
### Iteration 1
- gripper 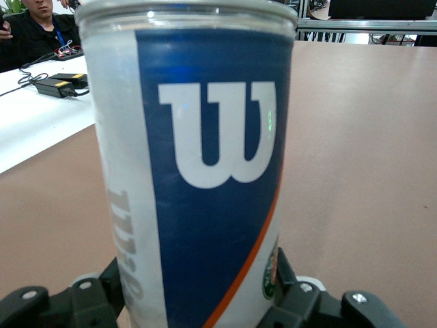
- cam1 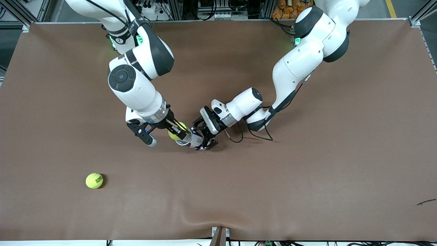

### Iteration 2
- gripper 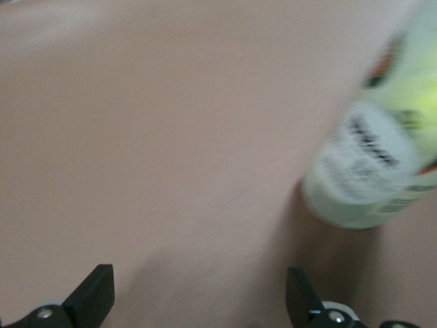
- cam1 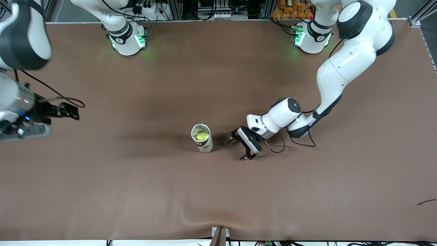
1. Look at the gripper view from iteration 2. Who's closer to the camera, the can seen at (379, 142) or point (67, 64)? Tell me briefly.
Looks like the can seen at (379, 142).
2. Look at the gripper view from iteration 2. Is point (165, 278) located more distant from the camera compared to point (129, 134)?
no
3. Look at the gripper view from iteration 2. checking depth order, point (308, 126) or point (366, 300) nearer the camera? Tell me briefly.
Point (366, 300), by the look of it.
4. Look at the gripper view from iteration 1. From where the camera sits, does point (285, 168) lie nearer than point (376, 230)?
no
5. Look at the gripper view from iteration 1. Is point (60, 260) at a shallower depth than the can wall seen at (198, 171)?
no
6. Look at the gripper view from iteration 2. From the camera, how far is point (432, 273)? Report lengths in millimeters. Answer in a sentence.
Its depth is about 211 millimeters.
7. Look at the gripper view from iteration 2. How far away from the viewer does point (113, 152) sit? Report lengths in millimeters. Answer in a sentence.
I'd say 229 millimeters.
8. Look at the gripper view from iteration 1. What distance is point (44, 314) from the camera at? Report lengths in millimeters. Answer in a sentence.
It's roughly 100 millimeters from the lens.
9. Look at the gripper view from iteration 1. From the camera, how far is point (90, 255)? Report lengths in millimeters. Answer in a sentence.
It's about 272 millimeters away.
